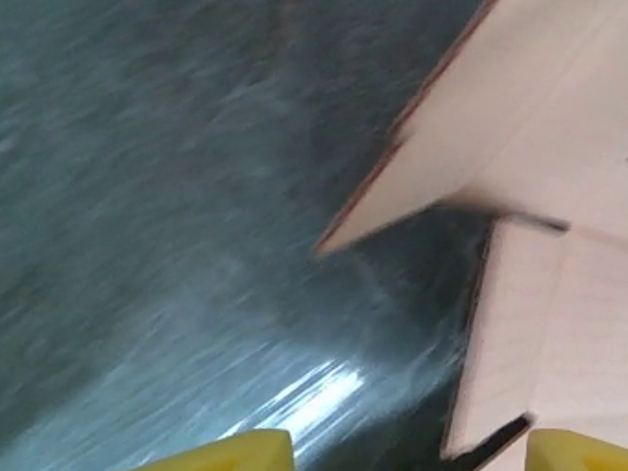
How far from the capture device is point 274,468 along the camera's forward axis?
0.280 ft

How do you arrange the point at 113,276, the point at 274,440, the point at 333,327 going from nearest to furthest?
1. the point at 274,440
2. the point at 113,276
3. the point at 333,327

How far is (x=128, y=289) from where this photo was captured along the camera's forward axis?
0.368ft

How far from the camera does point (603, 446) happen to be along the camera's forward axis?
0.081m

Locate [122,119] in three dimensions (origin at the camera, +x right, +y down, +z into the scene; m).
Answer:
(-0.027, -0.017, 0.109)

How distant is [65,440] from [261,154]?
52 mm

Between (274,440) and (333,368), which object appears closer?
(274,440)

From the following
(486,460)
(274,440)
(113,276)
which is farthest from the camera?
(486,460)

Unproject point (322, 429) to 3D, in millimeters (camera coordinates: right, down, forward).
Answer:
(2, 35, 135)

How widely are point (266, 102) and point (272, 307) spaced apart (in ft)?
0.114

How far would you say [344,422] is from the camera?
13.8 centimetres

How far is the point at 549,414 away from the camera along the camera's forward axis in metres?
0.159

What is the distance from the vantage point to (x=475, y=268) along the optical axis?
0.503 ft

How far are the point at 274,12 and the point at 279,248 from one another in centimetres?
4.0

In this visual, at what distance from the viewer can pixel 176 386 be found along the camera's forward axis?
0.118 m

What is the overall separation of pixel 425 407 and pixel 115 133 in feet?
0.271

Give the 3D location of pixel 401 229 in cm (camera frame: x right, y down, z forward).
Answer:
(1.7, -0.1, 14.0)

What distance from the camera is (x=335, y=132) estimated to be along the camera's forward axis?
0.423 ft

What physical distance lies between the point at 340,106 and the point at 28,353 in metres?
0.063

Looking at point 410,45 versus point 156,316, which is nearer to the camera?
point 156,316

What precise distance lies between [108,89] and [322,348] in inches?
2.28

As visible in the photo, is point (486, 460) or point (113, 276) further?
point (486, 460)

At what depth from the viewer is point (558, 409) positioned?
0.160 metres
